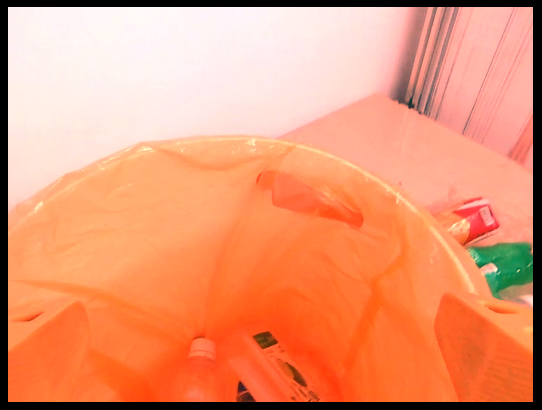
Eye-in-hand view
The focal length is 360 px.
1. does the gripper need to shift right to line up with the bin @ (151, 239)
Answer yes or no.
no
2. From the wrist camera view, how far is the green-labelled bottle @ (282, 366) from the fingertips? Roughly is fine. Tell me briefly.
13 inches away.
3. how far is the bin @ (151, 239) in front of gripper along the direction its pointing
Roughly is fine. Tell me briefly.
Something like 7 inches.
